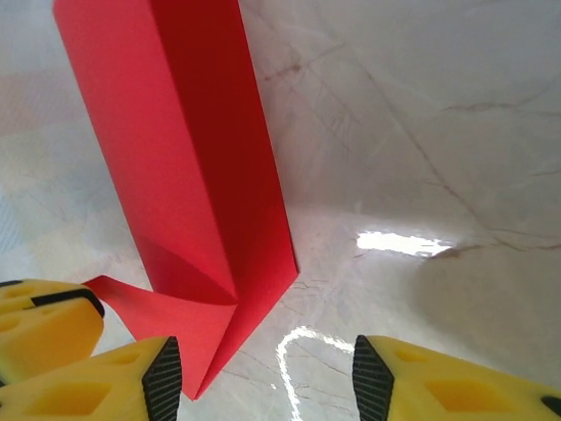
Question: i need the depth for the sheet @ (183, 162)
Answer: approximately 10.3 cm

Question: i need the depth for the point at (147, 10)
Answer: approximately 8.8 cm

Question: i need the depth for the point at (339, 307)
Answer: approximately 11.6 cm

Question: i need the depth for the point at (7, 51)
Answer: approximately 20.1 cm

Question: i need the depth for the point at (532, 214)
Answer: approximately 7.4 cm

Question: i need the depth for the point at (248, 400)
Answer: approximately 17.8 cm

